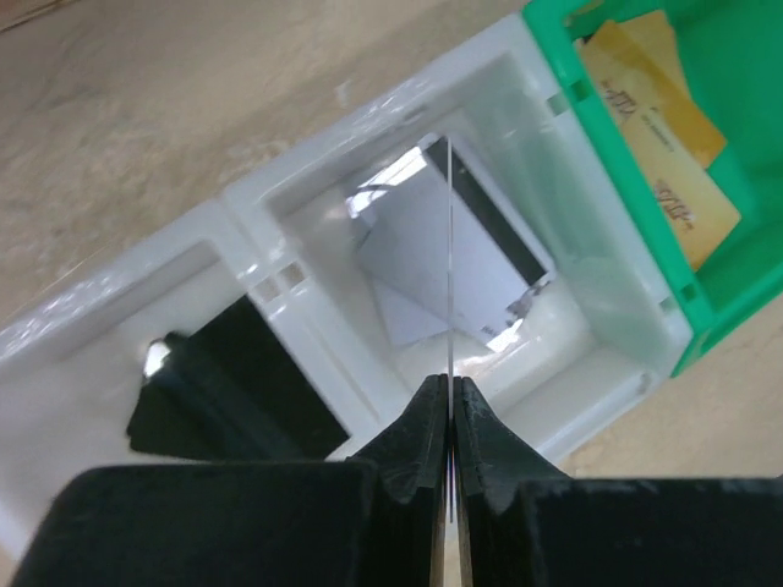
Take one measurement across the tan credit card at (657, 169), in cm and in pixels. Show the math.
Physical size ≈ 8.6 cm
Endpoints: (622, 125), (719, 244)
Size in the image = √((719 - 622)² + (244 - 125)²) = 154 px
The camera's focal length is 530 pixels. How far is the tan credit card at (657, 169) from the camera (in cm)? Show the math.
Depth = focal length × physical size / size in the image = 530 × 8.6 / 154 = 29.6 cm
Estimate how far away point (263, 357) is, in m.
0.251
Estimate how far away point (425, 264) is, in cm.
25.6
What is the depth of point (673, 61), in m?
0.276
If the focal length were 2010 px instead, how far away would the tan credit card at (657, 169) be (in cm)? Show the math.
Depth = focal length × physical size / size in the image = 2010 × 8.6 / 154 = 112.2 cm
